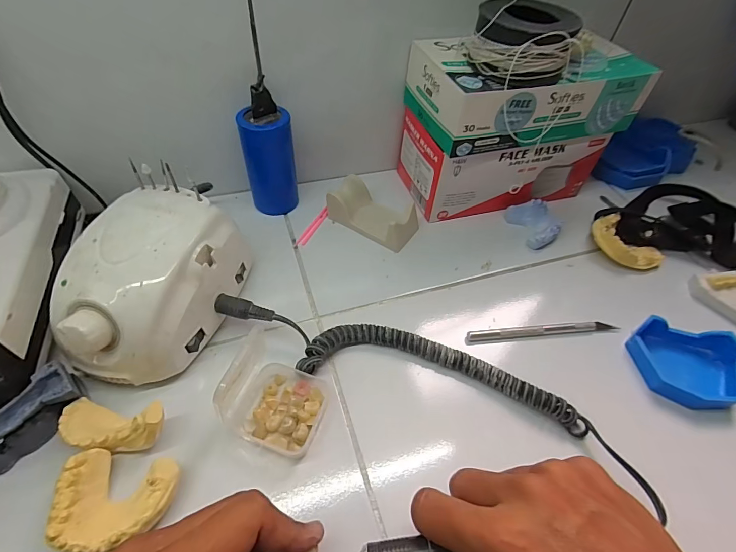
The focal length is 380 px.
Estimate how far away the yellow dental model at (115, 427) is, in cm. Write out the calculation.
Edges: (58, 423), (162, 429)
Actual size across the line of sight ~ 6.9 cm
Size in pixels = sqrt((162 - 58)**2 + (429 - 423)**2) = 104 px
Distance from the camera = focal length * actual size / size in pixels = 380 * 6.9 / 104 = 25.2 cm
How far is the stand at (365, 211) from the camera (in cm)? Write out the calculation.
Edges: (327, 193), (413, 236)
Actual size across the line of sight ~ 10.2 cm
Size in pixels = sqrt((413 - 327)**2 + (236 - 193)**2) = 96 px
Distance from the camera = focal length * actual size / size in pixels = 380 * 10.2 / 96 = 40.4 cm
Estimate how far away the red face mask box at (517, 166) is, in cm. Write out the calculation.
Edges: (398, 155), (587, 180)
Actual size across the line of sight ~ 21.9 cm
Size in pixels = sqrt((587 - 398)**2 + (180 - 155)**2) = 191 px
Distance from the camera = focal length * actual size / size in pixels = 380 * 21.9 / 191 = 43.6 cm
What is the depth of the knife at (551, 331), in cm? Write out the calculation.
Edges: (465, 339), (616, 326)
Actual size across the line of sight ~ 13.1 cm
Size in pixels = sqrt((616 - 465)**2 + (339 - 326)**2) = 152 px
Distance from the camera = focal length * actual size / size in pixels = 380 * 13.1 / 152 = 32.8 cm
